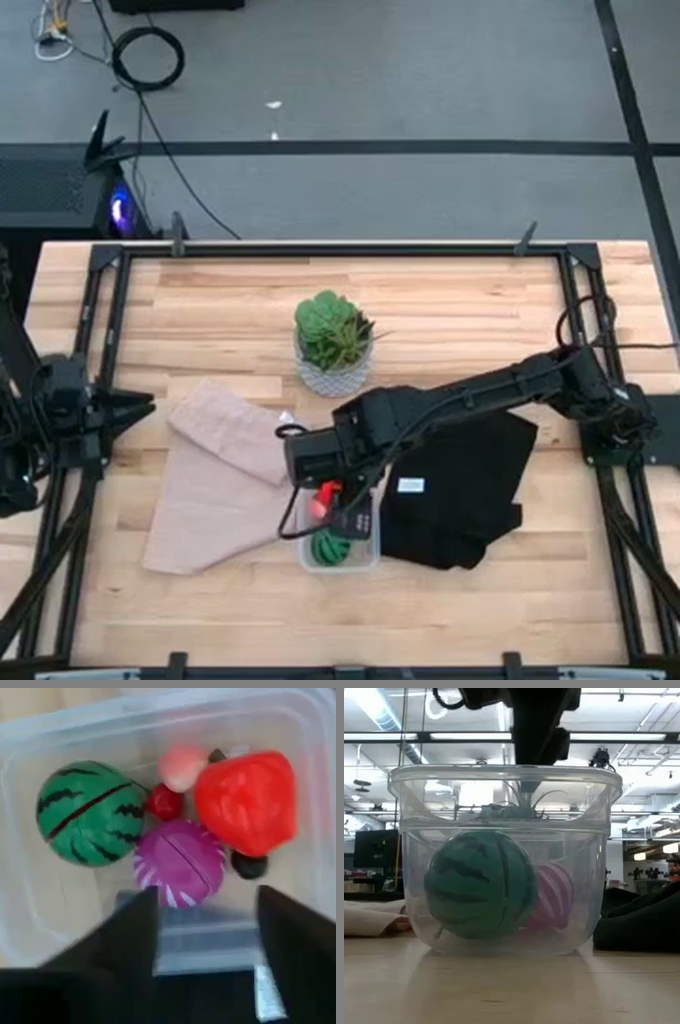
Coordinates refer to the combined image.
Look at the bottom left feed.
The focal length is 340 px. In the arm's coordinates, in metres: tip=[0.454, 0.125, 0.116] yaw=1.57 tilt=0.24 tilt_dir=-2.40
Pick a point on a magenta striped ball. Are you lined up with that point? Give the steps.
Magenta striped ball: at (181, 863)
Where the gripper would land: (223, 854)
Offset right in the image ≈ -0.021 m
Offset up in the image ≈ -0.005 m
Image right, in the arm's axes = (cos(yaw), sin(yaw)) = (cos(1.57), sin(1.57)) = (0.001, 1.000)
Image up, in the arm's axes = (-sin(yaw), cos(yaw)) = (-1.000, 0.001)
Move = offset right * image right + offset up * image up = -0.021 * (0.001, 1.000) + (-0.005) * (-1.000, 0.001) = (0.005, -0.021) m
Goal = tip + move = (0.454, 0.125) + (0.005, -0.021) = (0.459, 0.104) m
Distance to move = sqrt(0.005^2 + (-0.021)^2) = 0.022 m
Lined up (within 0.02 m)? 0.022 >= 0.02, so no
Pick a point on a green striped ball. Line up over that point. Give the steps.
Green striped ball: at (90, 812)
Where the gripper would land: (223, 854)
Offset right in the image ≈ -0.064 m
Offset up in the image ≈ 0.022 m
Image right, in the arm's axes = (cos(yaw), sin(yaw)) = (cos(1.57), sin(1.57)) = (0.001, 1.000)
Image up, in the arm's axes = (-sin(yaw), cos(yaw)) = (-1.000, 0.001)
Move = offset right * image right + offset up * image up = -0.064 * (0.001, 1.000) + 0.022 * (-1.000, 0.001) = (-0.022, -0.064) m
Goal = tip + move = (0.454, 0.125) + (-0.022, -0.064) = (0.432, 0.061) m
Distance to move = sqrt((-0.022)^2 + (-0.064)^2) = 0.068 m
Lined up already (within 0.02 m)? 0.068 >= 0.02, so no
